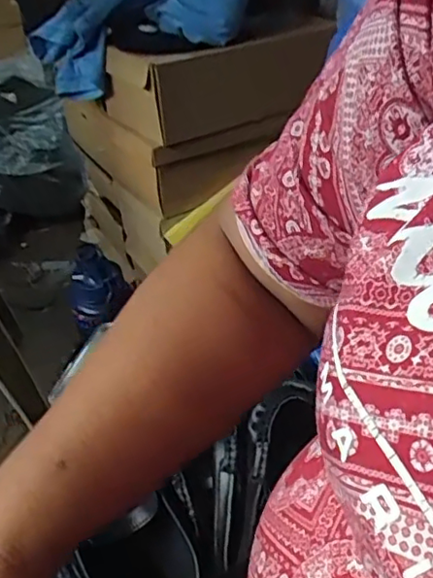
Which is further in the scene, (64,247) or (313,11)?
(64,247)

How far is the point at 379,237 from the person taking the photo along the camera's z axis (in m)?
0.185

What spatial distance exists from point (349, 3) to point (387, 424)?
526 millimetres

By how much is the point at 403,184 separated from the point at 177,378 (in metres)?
0.150

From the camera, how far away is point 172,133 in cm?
85.6

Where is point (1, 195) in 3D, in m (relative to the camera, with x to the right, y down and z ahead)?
(-0.488, -0.208, 1.464)

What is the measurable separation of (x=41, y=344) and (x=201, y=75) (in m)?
0.704

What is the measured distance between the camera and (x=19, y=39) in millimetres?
2034

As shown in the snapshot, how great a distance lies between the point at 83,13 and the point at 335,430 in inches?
34.37

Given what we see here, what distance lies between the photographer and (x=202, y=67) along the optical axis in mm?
839

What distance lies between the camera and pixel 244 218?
0.991 feet

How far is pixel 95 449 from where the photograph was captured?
27.7 cm

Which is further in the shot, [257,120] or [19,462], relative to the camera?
[257,120]

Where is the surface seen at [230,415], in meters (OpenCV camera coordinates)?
(0.008, 0.068, 0.323)

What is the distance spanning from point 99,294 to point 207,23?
1.256 feet

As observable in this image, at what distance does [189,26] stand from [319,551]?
2.526 ft

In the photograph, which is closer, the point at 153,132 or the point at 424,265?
the point at 424,265

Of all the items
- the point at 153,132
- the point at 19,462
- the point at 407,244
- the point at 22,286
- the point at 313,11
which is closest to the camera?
the point at 407,244

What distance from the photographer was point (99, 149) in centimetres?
106.3

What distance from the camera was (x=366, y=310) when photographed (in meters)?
0.173

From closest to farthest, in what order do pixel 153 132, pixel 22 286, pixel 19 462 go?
pixel 19 462 < pixel 153 132 < pixel 22 286

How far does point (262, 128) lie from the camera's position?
0.931 meters

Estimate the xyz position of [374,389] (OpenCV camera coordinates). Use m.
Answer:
(0.043, 0.027, 0.159)
